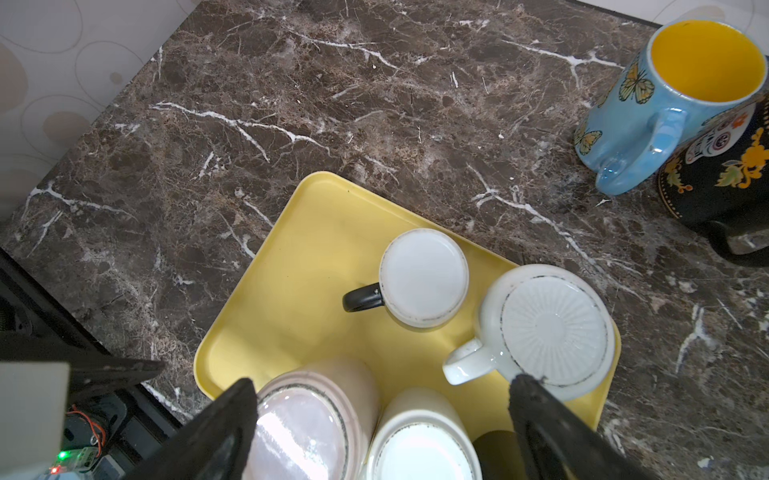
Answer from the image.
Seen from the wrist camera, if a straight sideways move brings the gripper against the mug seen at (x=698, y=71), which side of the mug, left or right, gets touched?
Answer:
left
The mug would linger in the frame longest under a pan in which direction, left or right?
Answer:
right
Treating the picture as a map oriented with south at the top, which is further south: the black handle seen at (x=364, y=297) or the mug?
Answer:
the mug
